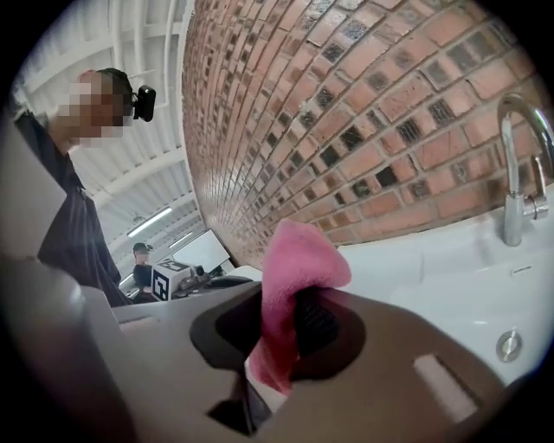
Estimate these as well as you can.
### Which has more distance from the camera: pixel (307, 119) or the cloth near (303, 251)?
pixel (307, 119)

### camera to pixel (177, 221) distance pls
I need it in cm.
386.4

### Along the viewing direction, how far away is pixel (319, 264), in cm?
8.0

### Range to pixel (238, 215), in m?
1.150

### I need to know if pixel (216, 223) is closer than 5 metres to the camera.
yes

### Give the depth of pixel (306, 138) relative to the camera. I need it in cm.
34.3

